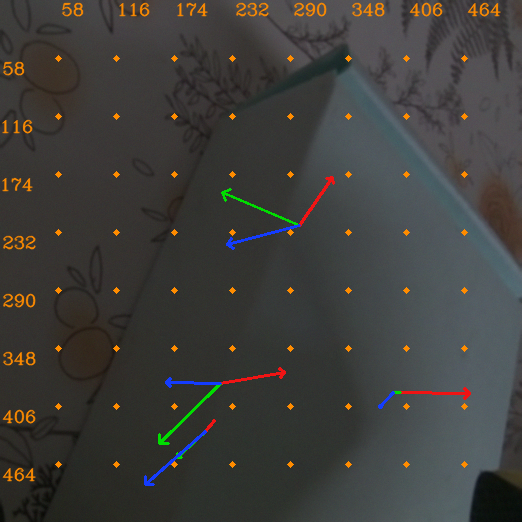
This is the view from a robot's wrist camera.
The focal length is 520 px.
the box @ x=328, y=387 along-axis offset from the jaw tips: 0.013 metres
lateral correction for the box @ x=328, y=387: right
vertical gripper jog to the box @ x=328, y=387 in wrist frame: 0.015 metres up
